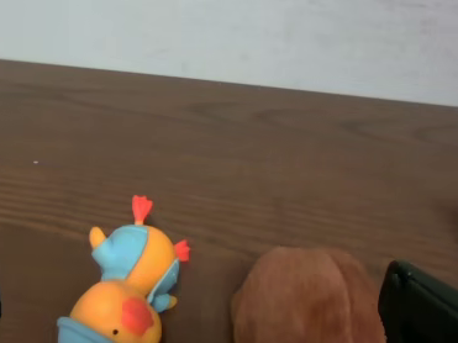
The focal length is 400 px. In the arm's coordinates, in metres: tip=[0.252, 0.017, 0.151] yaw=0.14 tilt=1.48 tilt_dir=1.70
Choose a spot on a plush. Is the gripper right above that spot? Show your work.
Plush: at (311, 307)
Spot straight below the gripper: below the picture
Offset right in the picture ≈ 0.067 m
Offset up in the picture ≈ 0.055 m
Picture right, in the arm's axes = (cos(yaw), sin(yaw)) = (cos(0.14), sin(0.14)) = (0.990, 0.140)
Picture up, in the arm's axes = (-sin(yaw), cos(yaw)) = (-0.140, 0.990)
Move = offset right × picture right + offset up × picture up = 0.067 × (0.990, 0.140) + 0.055 × (-0.140, 0.990) = (0.059, 0.064) m
Goal = tip + move = (0.252, 0.017) + (0.059, 0.064) = (0.311, 0.081) m
Distance to move = √(0.059² + 0.064²) = 0.087 m
Lined up (within 0.02 m)? 0.087 ≥ 0.02, so no
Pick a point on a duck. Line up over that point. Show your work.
Duck: at (126, 293)
Spot straight below the gripper: below the picture
Offset right in the picture ≈ -0.023 m
Offset up in the picture ≈ 0.086 m
Picture right, in the arm's axes = (cos(yaw), sin(yaw)) = (cos(0.14), sin(0.14)) = (0.990, 0.140)
Picture up, in the arm's axes = (-sin(yaw), cos(yaw)) = (-0.140, 0.990)
Move = offset right × picture right + offset up × picture up = -0.023 × (0.990, 0.140) + 0.086 × (-0.140, 0.990) = (-0.035, 0.082) m
Goal = tip + move = (0.252, 0.017) + (-0.035, 0.082) = (0.217, 0.099) m
Distance to move = √((-0.035)² + 0.082²) = 0.089 m
Already lined up (within 0.02 m)? 0.089 ≥ 0.02, so no
